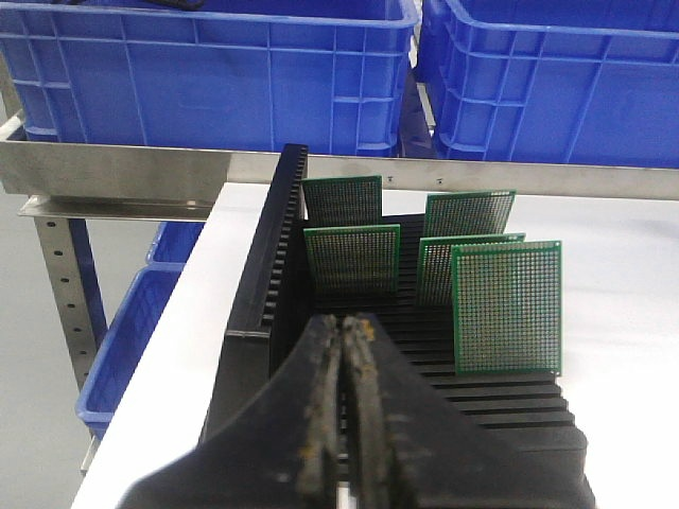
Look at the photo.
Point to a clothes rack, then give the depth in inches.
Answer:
clothes rack not visible
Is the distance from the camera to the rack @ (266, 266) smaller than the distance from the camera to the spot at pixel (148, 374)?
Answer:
yes
